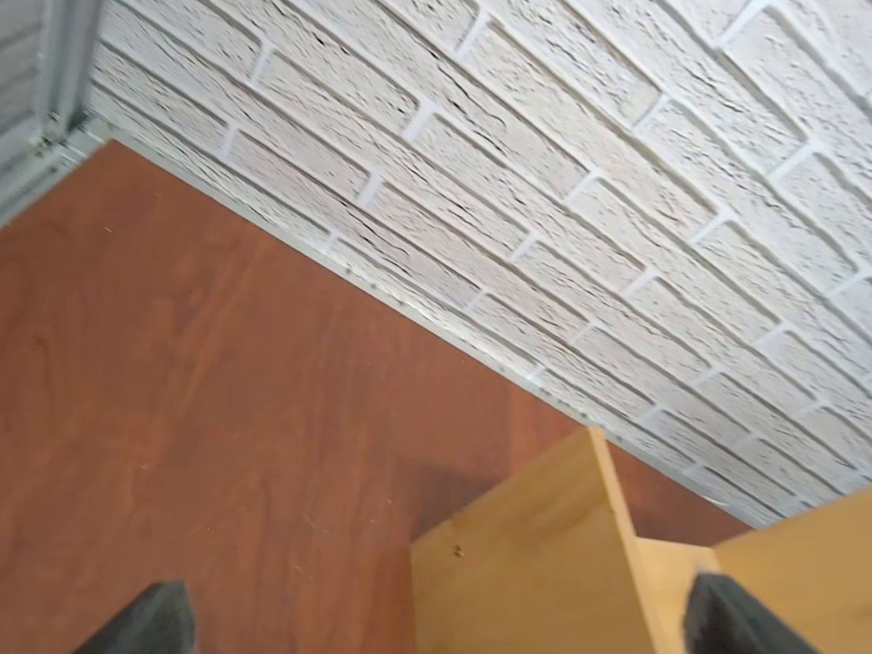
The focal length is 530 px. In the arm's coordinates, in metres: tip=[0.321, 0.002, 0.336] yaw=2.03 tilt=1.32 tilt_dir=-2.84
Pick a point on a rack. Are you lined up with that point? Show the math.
Rack: at (533, 611)
Going straight down, the gripper lands: below the picture
Offset right in the picture ≈ 0.187 m
Offset up in the picture ≈ 0.077 m
Picture right, in the arm's axes = (cos(yaw), sin(yaw)) = (cos(2.03), sin(2.03)) = (-0.443, 0.896)
Picture up, in the arm's axes = (-sin(yaw), cos(yaw)) = (-0.896, -0.443)
Move = offset right · picture right + offset up · picture up = 0.187 · (-0.443, 0.896) + 0.077 · (-0.896, -0.443) = (-0.152, 0.133) m
New position = tip + move = (0.321, 0.002) + (-0.152, 0.133) = (0.169, 0.135) m
Length of the move = √((-0.152)² + 0.133²) = 0.202 m
Lined up (within 0.02 m)? 0.202 ≥ 0.02, so no
